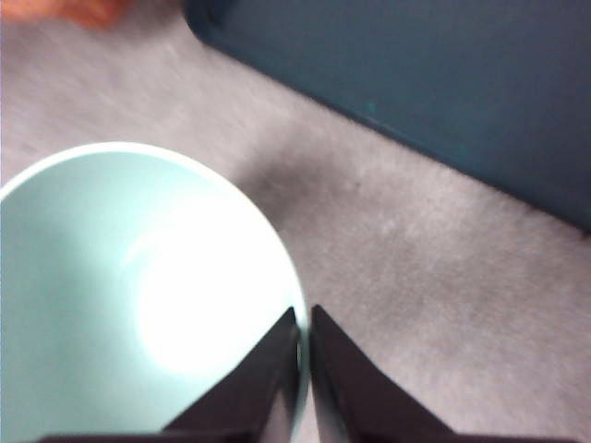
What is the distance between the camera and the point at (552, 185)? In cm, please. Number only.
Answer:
18.7
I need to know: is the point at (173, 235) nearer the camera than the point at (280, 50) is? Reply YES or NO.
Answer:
YES
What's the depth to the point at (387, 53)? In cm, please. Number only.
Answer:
21.4
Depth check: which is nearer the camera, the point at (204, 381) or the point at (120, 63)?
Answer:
point at (204, 381)
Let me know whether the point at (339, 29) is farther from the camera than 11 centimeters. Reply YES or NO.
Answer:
YES
